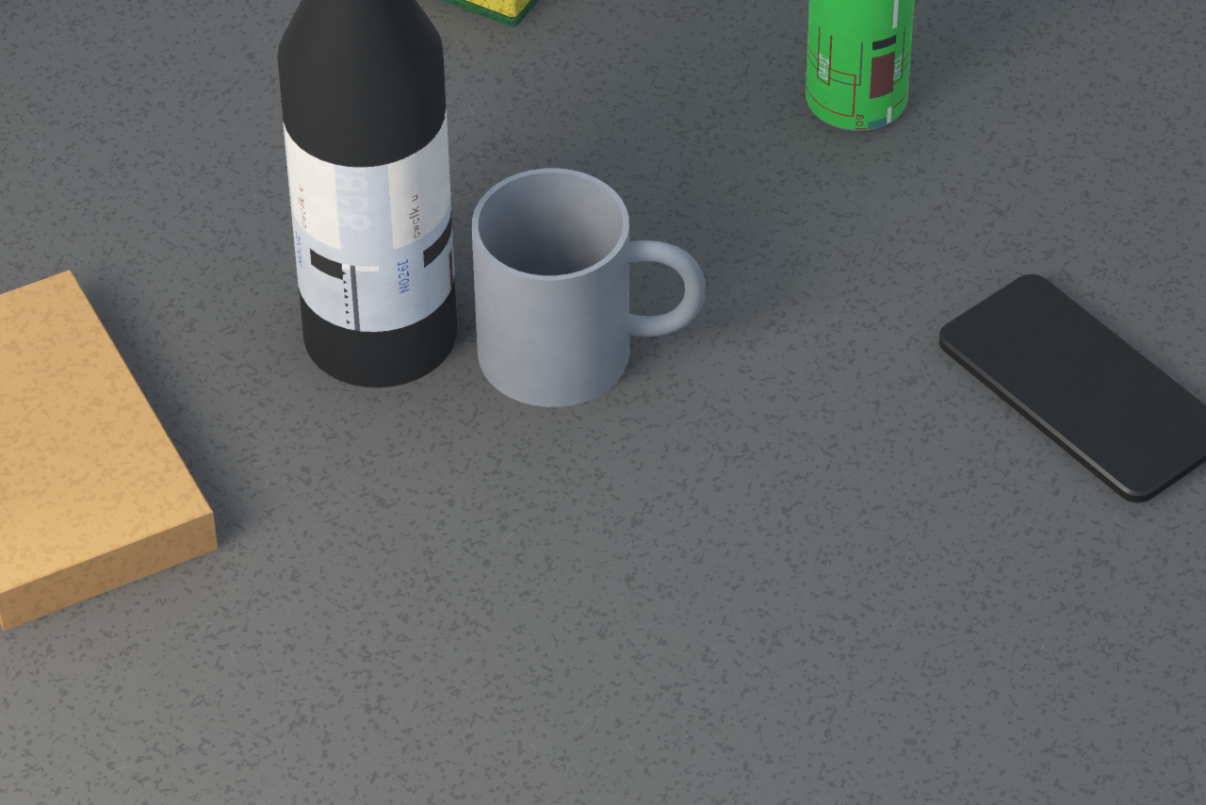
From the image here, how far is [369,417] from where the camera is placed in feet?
6.331

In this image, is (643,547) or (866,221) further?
(866,221)

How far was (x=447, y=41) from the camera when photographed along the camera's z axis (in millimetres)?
2108

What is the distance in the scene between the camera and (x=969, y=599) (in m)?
1.851

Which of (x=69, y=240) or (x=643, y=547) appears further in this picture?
(x=69, y=240)

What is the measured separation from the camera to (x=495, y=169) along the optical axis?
80.44 inches

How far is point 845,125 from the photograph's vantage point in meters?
2.052

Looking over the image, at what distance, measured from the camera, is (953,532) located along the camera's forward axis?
6.162 feet

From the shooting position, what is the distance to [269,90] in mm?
2083

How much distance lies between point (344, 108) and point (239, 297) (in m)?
0.207

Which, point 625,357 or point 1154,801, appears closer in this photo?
point 1154,801

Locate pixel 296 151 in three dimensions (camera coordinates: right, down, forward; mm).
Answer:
(-142, -116, 1845)

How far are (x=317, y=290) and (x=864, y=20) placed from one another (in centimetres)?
31.3

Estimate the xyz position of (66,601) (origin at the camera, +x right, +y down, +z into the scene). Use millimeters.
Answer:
(-248, 92, 1848)

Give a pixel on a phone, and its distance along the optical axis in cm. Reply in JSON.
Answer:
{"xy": [1081, 386], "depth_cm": 192.8}

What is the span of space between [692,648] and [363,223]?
0.250 meters

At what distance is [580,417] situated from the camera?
1.929 meters

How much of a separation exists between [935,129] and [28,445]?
503mm
